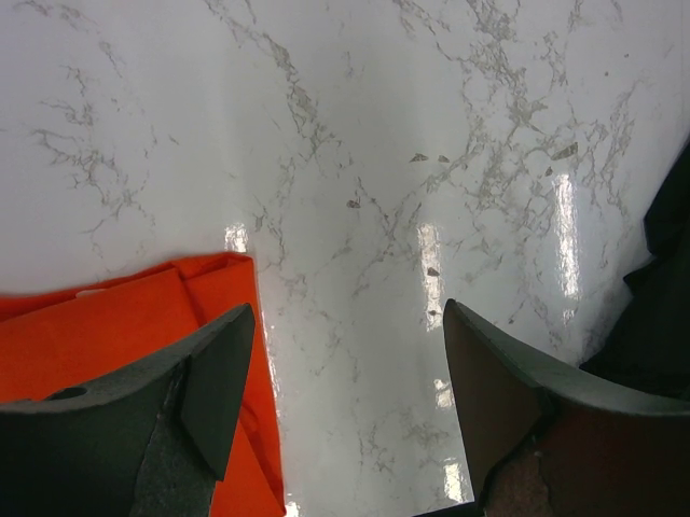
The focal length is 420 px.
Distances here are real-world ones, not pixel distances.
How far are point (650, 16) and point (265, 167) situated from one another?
13.18 inches

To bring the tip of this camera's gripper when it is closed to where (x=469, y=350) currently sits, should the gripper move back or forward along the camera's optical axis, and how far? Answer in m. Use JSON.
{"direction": "back", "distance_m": 0.030}

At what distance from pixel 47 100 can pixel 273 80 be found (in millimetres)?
152

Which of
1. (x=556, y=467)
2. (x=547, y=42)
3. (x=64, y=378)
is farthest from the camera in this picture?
(x=547, y=42)

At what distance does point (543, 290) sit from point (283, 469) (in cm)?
26.6

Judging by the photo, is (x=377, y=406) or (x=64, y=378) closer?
(x=64, y=378)

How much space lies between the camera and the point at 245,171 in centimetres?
30.9

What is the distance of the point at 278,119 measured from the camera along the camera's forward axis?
1.009 feet

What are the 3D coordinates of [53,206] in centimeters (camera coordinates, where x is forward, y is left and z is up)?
(29.2, 20.8, 3.8)

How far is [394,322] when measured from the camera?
0.343 m

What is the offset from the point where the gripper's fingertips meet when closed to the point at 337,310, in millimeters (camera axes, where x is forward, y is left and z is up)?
(185, 9, -21)

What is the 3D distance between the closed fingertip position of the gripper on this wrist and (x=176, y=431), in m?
0.074

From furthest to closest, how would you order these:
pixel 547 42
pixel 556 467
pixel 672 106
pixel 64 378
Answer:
1. pixel 672 106
2. pixel 547 42
3. pixel 64 378
4. pixel 556 467

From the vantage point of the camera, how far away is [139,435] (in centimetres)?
7.1

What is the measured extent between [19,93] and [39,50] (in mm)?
31

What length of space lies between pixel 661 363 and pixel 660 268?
0.265ft

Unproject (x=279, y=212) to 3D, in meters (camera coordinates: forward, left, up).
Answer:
(0.317, 0.053, 0.036)

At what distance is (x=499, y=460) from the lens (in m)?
0.095

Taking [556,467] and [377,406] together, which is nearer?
[556,467]

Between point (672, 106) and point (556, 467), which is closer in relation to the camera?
point (556, 467)

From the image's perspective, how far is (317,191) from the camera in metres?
0.319

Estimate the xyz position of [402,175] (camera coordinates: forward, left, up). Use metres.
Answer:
(0.327, -0.040, 0.066)

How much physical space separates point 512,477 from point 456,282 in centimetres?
26.6

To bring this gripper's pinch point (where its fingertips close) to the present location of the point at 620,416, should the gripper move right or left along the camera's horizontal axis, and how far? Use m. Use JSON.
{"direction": "right", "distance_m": 0.036}

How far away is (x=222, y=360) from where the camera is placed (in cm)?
11.4

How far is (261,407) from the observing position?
327mm

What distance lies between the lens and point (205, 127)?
30.0cm
